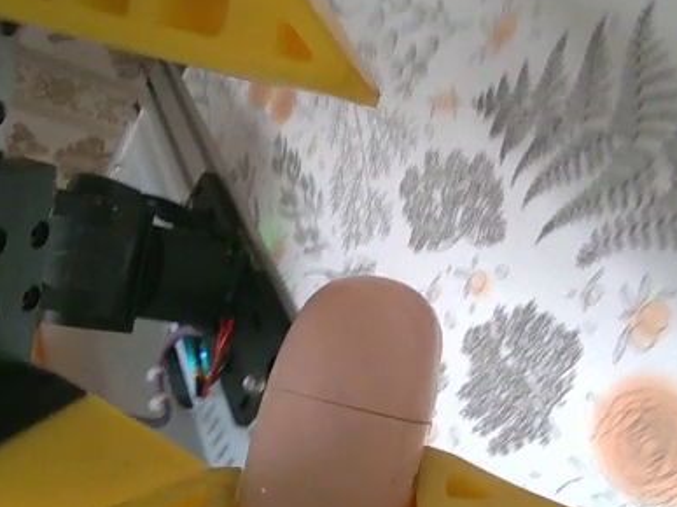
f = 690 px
What depth would a depth sensor at the camera report for the spot at pixel <56, 444>?
126mm or so.
Which is the far one, the spot at pixel <462, 161> or the spot at pixel <616, 388>?
The spot at pixel <462, 161> is the farther one.
Depth estimate for the spot at pixel <390, 207>, please.
366mm.
farther from camera: the spot at pixel <371, 270> or the spot at pixel <268, 245>?
The spot at pixel <268, 245> is the farther one.
Quick one: depth of the spot at pixel <653, 292>?
It's 248mm away.
